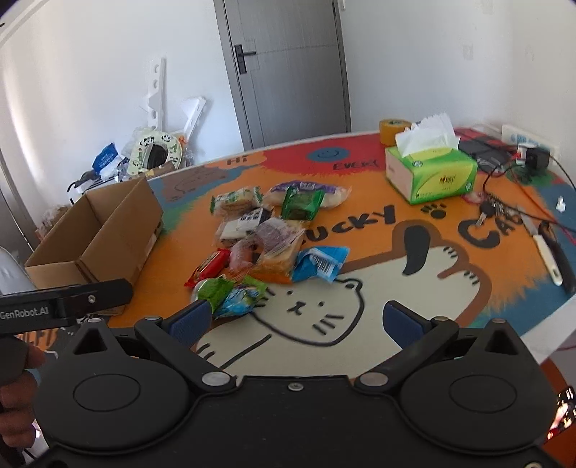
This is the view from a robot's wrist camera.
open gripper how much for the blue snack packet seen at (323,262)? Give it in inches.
About 1.3 in.

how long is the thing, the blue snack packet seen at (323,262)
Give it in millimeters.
About 52 mm.

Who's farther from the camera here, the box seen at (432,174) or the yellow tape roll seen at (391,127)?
The yellow tape roll.

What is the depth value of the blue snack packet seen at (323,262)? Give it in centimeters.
About 28.0 cm.

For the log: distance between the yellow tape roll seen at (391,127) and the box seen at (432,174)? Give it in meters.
About 0.268 m.

